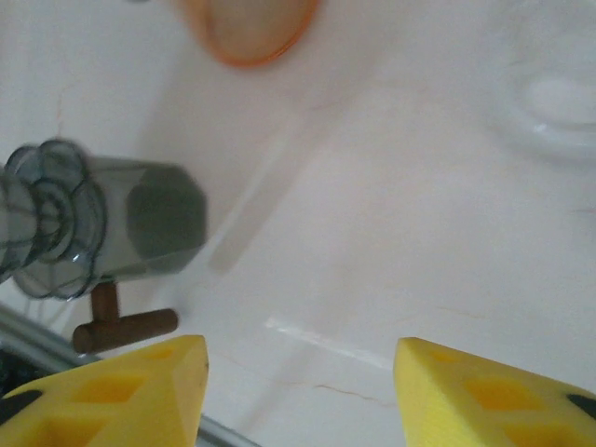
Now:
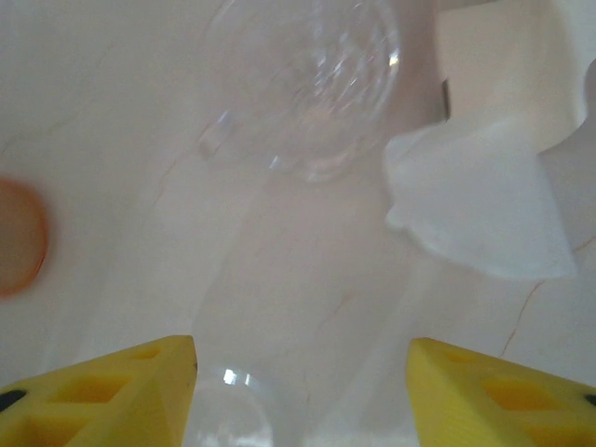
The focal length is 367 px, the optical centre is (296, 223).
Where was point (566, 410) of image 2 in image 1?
on the gripper
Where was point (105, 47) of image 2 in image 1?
out of view
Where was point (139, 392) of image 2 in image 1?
on the gripper
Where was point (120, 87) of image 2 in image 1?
out of view
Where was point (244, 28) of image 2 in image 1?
out of view
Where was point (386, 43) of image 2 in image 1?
out of view
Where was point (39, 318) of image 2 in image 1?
[277, 102]
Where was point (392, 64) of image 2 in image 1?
out of view
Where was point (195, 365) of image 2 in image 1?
on the gripper
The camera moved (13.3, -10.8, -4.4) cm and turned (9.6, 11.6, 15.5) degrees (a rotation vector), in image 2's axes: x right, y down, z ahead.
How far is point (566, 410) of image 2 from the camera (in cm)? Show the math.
In image 1: it moves with the camera, so can't triangulate
Estimated depth ~ 5.9 cm
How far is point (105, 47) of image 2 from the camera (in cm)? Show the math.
In image 1: out of view, so can't triangulate
Estimated depth ~ 30.4 cm
